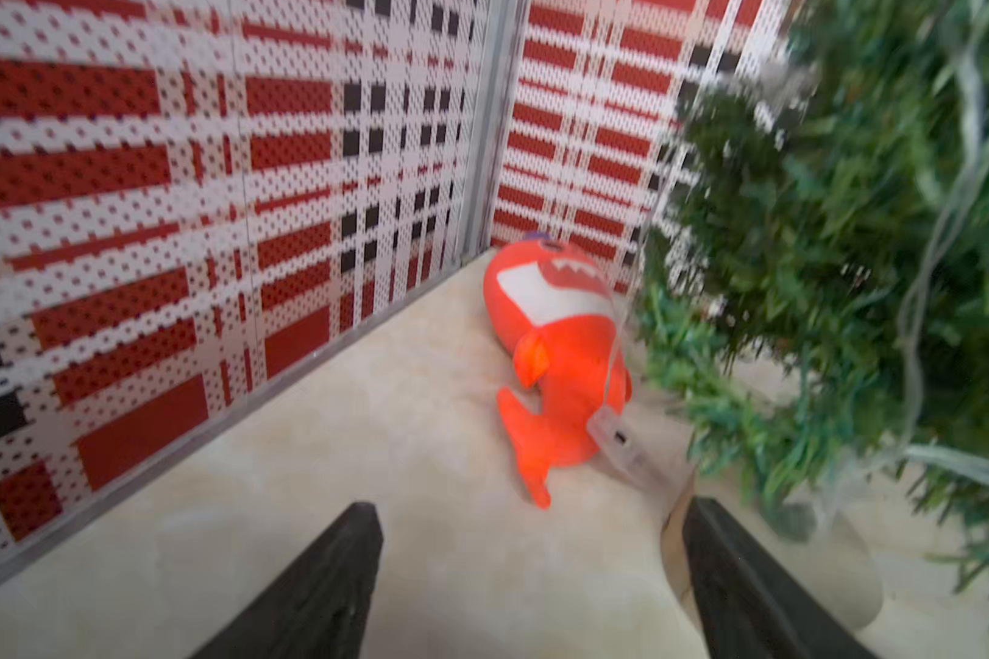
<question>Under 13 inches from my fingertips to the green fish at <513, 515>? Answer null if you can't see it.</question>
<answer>null</answer>
